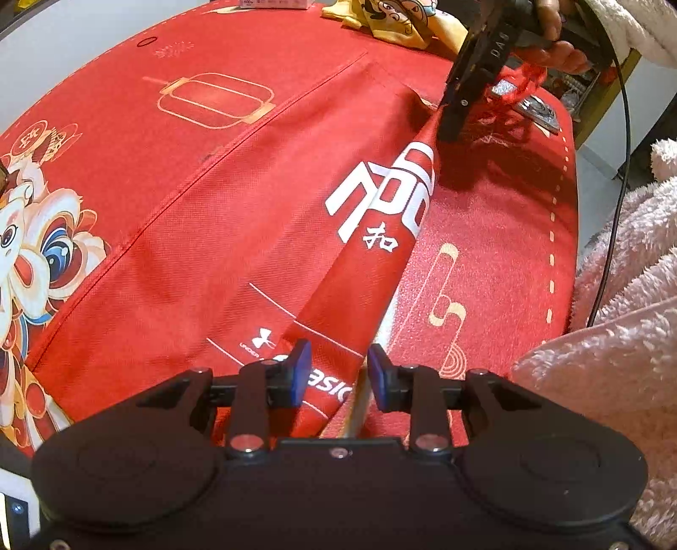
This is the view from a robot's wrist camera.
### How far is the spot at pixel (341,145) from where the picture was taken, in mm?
Around 235 millimeters.

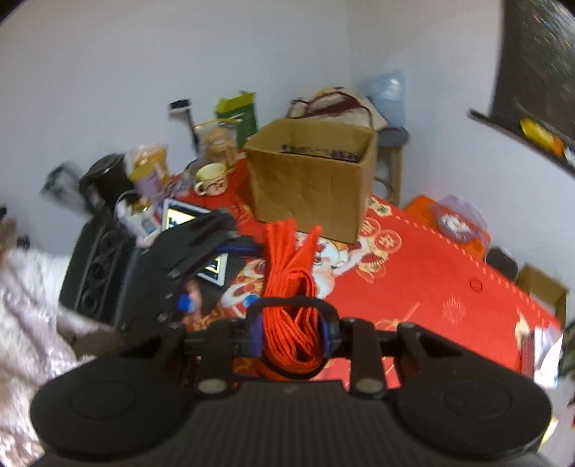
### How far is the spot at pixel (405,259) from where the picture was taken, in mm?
Around 614 millimeters.

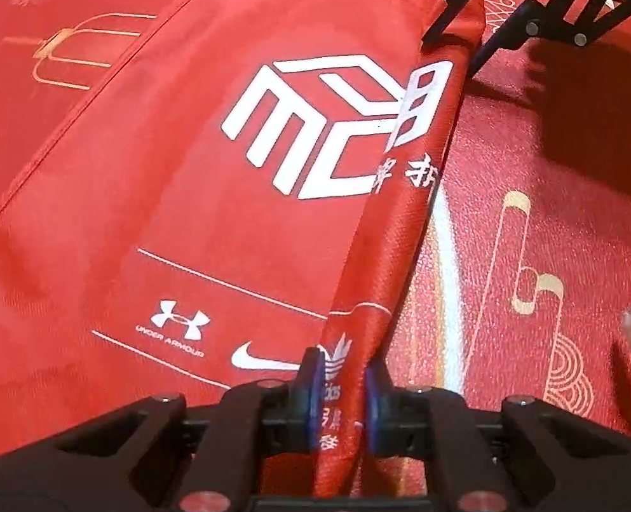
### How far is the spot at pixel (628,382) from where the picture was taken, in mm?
Around 149 millimeters.

